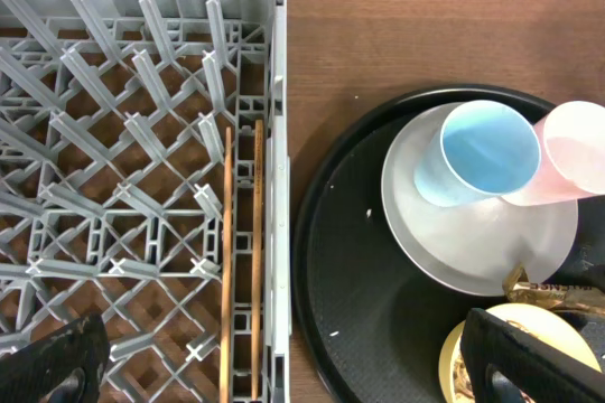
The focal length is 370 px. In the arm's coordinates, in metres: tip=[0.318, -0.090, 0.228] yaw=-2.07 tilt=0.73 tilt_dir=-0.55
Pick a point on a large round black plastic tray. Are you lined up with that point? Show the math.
Large round black plastic tray: at (378, 314)
Where the gripper would land, going straight down: (274, 316)
Error right in the image: about 0.094 m
Error up in the image: about 0.000 m
Image right, in the arm's axes = (cos(yaw), sin(yaw)) = (cos(-2.07), sin(-2.07)) = (-0.479, -0.878)
Image up, in the arm's axes = (-sin(yaw), cos(yaw)) = (0.878, -0.479)
Move = error right * image right + error up * image up = 0.094 * (-0.479, -0.878) + 0.000 * (0.878, -0.479) = (-0.045, -0.083) m
Goal = tip + move = (0.318, -0.090) + (-0.045, -0.083) = (0.273, -0.173) m
Length of the move = sqrt((-0.045)^2 + (-0.083)^2) = 0.094 m
Lined up (within 0.02 m)? 0.094 >= 0.02, so no
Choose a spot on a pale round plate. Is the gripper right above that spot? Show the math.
Pale round plate: at (467, 242)
Where the gripper would land, going straight down: (274, 316)
Error right in the image: about 0.183 m
Error up in the image: about 0.066 m
Image right, in the arm's axes = (cos(yaw), sin(yaw)) = (cos(-2.07), sin(-2.07)) = (-0.479, -0.878)
Image up, in the arm's axes = (-sin(yaw), cos(yaw)) = (0.878, -0.479)
Move = error right * image right + error up * image up = 0.183 * (-0.479, -0.878) + 0.066 * (0.878, -0.479) = (-0.030, -0.192) m
Goal = tip + move = (0.318, -0.090) + (-0.030, -0.192) = (0.288, -0.282) m
Length of the move = sqrt((-0.030)^2 + (-0.192)^2) = 0.194 m
Lined up (within 0.02 m)? 0.194 >= 0.02, so no
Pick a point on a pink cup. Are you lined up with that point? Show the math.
Pink cup: at (586, 139)
Where the gripper would land, going straight down: (274, 316)
Error right in the image: about 0.241 m
Error up in the image: about 0.134 m
Image right, in the arm's axes = (cos(yaw), sin(yaw)) = (cos(-2.07), sin(-2.07)) = (-0.479, -0.878)
Image up, in the arm's axes = (-sin(yaw), cos(yaw)) = (0.878, -0.479)
Move = error right * image right + error up * image up = 0.241 * (-0.479, -0.878) + 0.134 * (0.878, -0.479) = (0.002, -0.276) m
Goal = tip + move = (0.318, -0.090) + (0.002, -0.276) = (0.320, -0.366) m
Length of the move = sqrt(0.002^2 + (-0.276)^2) = 0.276 m
Lined up (within 0.02 m)? 0.276 >= 0.02, so no
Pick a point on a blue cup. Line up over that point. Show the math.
Blue cup: at (480, 162)
Where the gripper would land, going straight down: (274, 316)
Error right in the image: about 0.172 m
Error up in the image: about 0.125 m
Image right, in the arm's axes = (cos(yaw), sin(yaw)) = (cos(-2.07), sin(-2.07)) = (-0.479, -0.878)
Image up, in the arm's axes = (-sin(yaw), cos(yaw)) = (0.878, -0.479)
Move = error right * image right + error up * image up = 0.172 * (-0.479, -0.878) + 0.125 * (0.878, -0.479) = (0.027, -0.211) m
Goal = tip + move = (0.318, -0.090) + (0.027, -0.211) = (0.345, -0.301) m
Length of the move = sqrt(0.027^2 + (-0.211)^2) = 0.213 m
Lined up already (within 0.02 m)? 0.213 >= 0.02, so no
